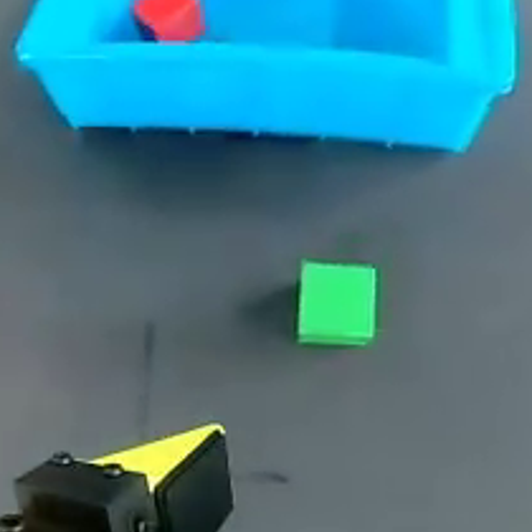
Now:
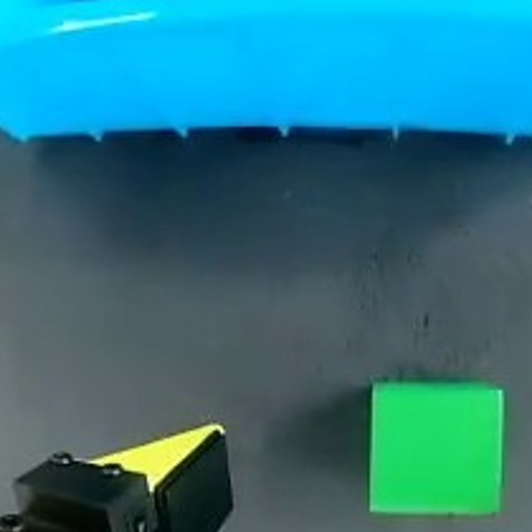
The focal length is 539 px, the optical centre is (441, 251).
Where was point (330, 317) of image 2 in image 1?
[277, 242]
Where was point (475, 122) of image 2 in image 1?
[369, 134]
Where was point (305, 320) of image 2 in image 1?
[262, 243]
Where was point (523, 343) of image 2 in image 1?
[391, 262]
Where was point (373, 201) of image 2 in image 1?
[306, 178]
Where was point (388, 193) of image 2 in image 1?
[315, 174]
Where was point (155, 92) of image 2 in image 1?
[187, 101]
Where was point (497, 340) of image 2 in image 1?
[375, 260]
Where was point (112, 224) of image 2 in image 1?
[141, 183]
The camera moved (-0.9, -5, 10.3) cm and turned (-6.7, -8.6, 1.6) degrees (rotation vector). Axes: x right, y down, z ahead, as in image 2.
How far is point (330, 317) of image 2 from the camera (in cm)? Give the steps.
Match in image 1: (277, 242)
Lens distortion: small
With the camera's turn undone = (277, 242) rotated by (6.7, 8.6, -1.6) degrees = (360, 183)
Disparity in y = 183 - 317 = -134 px
Pixels from centre = 183 - 251 = -68 px
Depth = (focal length × move down - pixels from centre × move ahead) / disparity = (539 × (-5) - (-68) × 10.3) / (-134) = (-2695 - (-700.4)) / (-134) = -1994.6 / (-134) = 14.9 cm
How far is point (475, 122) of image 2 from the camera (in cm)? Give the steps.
Match in image 1: (369, 134)
Lens distortion: small
With the camera's turn undone = (369, 134) rotated by (6.7, 8.6, -1.6) degrees = (445, 68)
Disparity in y = 68 - 122 = -54 px
Pixels from centre = 68 - 251 = -183 px
Depth = (focal length × move down - pixels from centre × move ahead) / disparity = (539 × (-5) - (-183) × 10.3) / (-54) = (-2695 - (-1884.9)) / (-54) = -810.1 / (-54) = 15.0 cm
